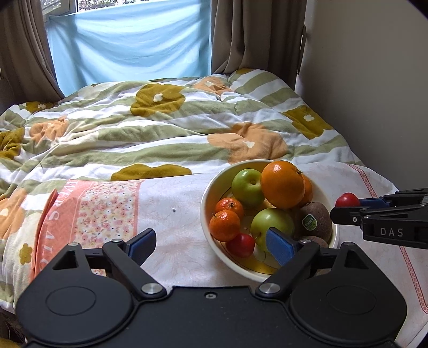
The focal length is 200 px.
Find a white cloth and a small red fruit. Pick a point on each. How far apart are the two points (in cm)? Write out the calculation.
White cloth: at (171, 198), depth ≈ 30.3 cm
Small red fruit: at (240, 245), depth ≈ 22.6 cm
Gap across the image ≈ 10.9 cm
Depth gap = 30.3 - 22.6 = 7.7 cm
Total distance = sqrt(gap across the image^2 + depth gap^2) = sqrt(10.9^2 + 7.7^2) = 13.3 cm
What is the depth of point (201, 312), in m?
0.052
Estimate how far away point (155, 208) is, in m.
0.289
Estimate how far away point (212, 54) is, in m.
1.063
